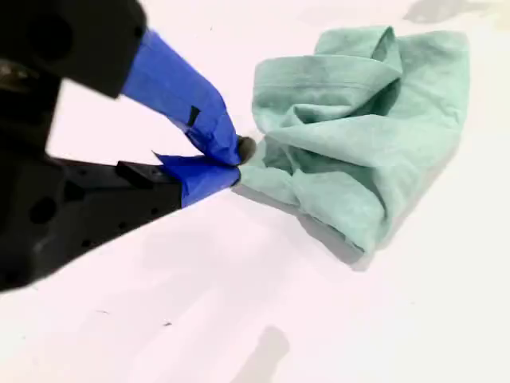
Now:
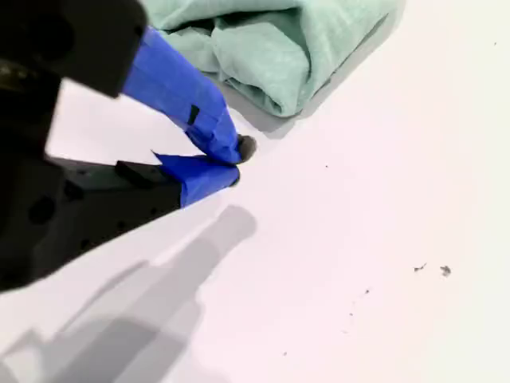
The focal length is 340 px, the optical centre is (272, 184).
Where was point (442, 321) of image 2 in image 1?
out of view
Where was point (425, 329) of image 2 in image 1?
out of view
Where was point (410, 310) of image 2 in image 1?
out of view
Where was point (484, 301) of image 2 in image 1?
out of view
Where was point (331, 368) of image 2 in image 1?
out of view
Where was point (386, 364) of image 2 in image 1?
out of view
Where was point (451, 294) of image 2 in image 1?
out of view
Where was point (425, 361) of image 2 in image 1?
out of view
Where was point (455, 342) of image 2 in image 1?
out of view
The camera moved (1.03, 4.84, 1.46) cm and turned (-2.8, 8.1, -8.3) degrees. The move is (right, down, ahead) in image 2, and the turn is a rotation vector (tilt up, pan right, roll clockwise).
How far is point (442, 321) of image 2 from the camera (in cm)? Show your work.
In image 1: out of view, so can't triangulate
Depth ≈ 10.4 cm
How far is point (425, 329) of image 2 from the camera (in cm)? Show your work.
In image 1: out of view, so can't triangulate
Depth ≈ 10.4 cm
